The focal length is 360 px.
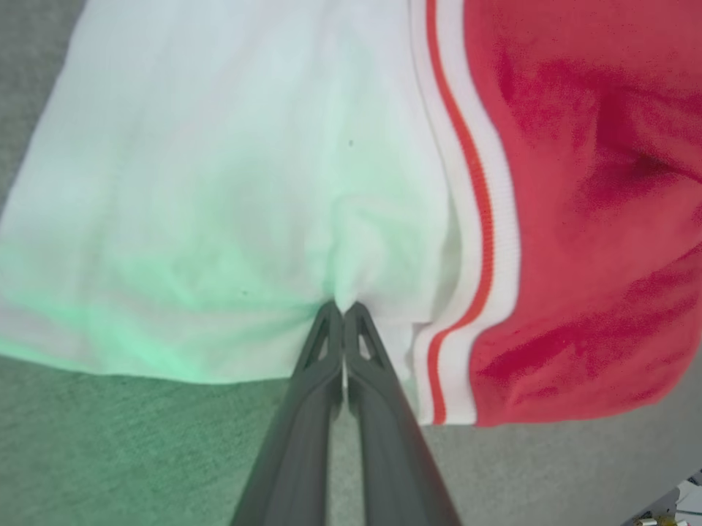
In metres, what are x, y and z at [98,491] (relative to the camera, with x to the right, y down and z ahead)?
(-0.068, 0.062, 0.094)

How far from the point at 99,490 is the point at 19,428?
0.03 meters

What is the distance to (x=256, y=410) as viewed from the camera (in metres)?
0.10

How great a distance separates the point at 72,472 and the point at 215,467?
0.120ft

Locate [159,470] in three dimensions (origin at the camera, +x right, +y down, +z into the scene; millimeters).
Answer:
(-52, 56, 97)

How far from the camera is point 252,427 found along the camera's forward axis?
0.330 ft

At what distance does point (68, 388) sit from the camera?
8.9 cm

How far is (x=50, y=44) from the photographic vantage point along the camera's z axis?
7.5 centimetres

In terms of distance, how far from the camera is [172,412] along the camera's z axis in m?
0.10

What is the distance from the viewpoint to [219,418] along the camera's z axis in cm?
9.9

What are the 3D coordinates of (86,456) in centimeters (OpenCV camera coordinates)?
(-6.9, 5.1, 9.2)

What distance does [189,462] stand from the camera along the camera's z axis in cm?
9.8

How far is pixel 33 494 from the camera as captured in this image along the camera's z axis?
0.09 m

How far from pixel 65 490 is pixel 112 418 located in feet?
0.08

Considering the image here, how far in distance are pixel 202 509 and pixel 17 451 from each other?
0.05 meters

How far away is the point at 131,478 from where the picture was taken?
3.76 inches
